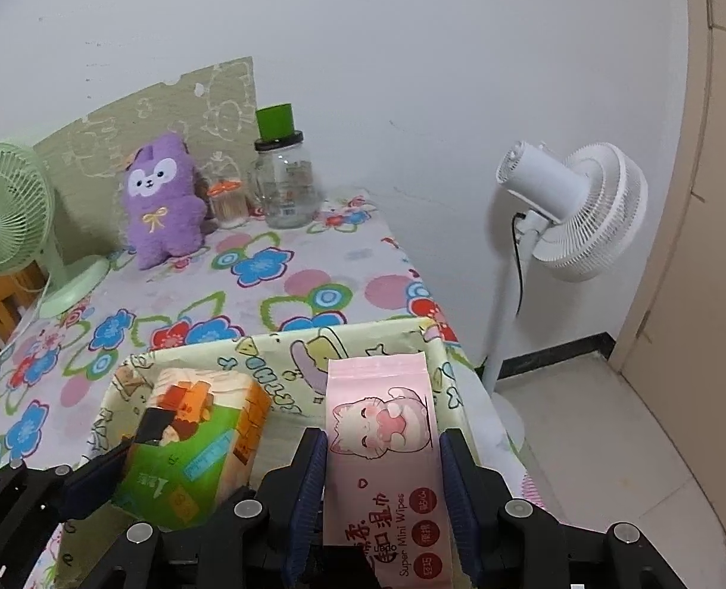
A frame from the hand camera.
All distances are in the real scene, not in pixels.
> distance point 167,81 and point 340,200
about 385 millimeters
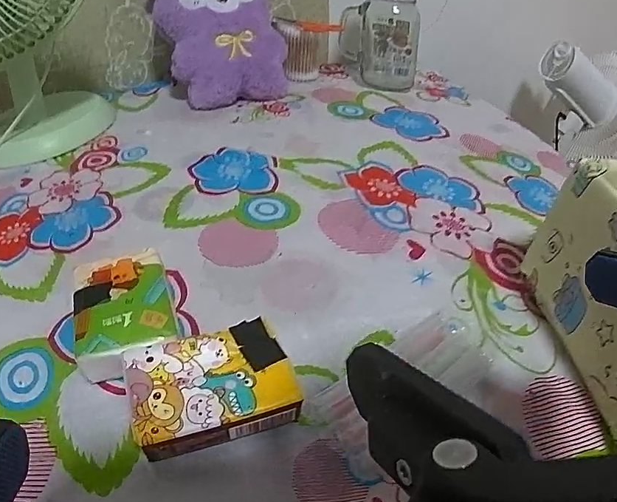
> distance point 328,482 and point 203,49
about 439 millimeters
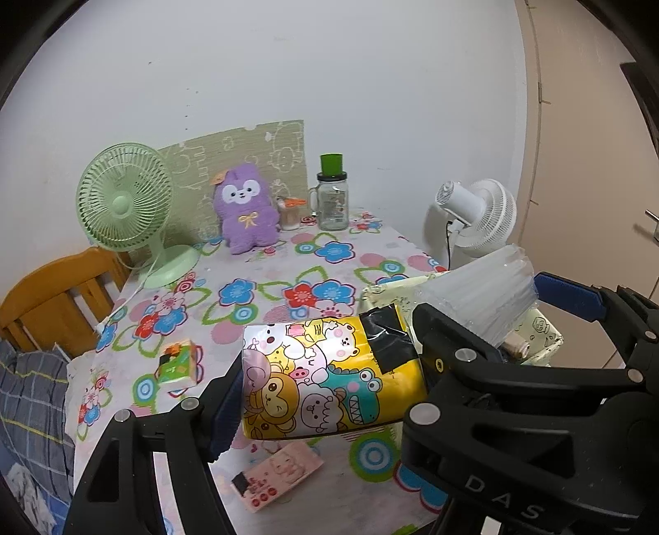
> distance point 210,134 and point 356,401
about 661 millimeters
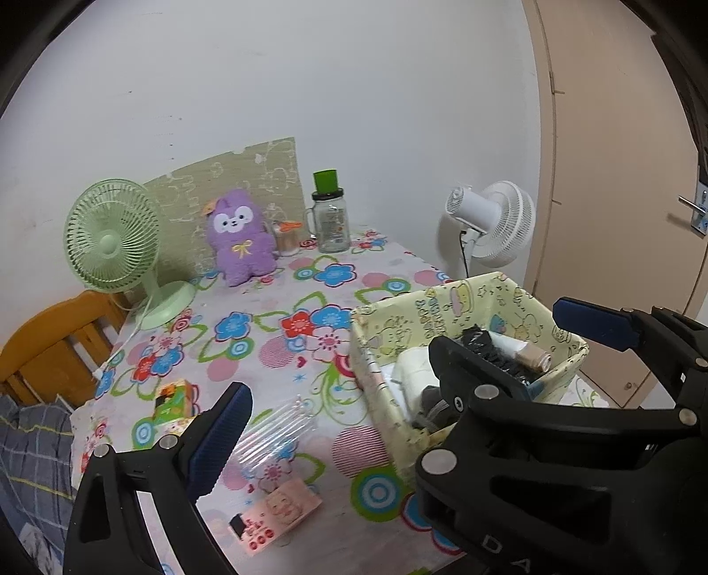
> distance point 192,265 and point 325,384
about 525 millimeters
